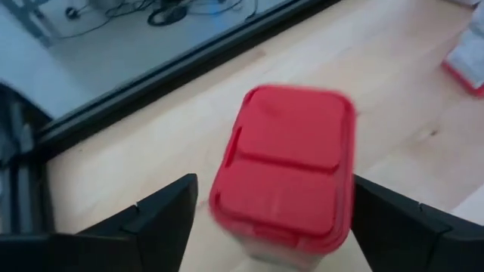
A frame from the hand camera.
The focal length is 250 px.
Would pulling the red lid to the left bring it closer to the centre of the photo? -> yes
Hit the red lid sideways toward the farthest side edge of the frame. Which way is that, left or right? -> left
